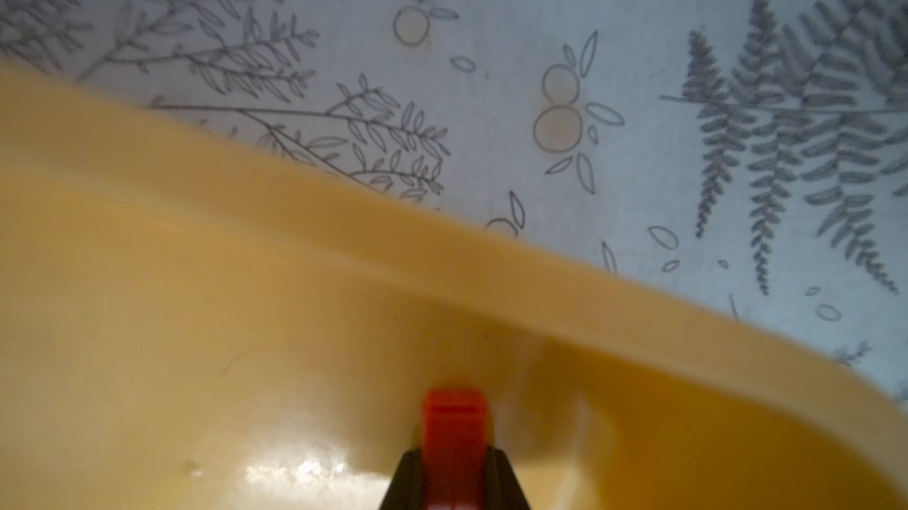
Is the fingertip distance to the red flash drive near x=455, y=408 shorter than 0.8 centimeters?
no
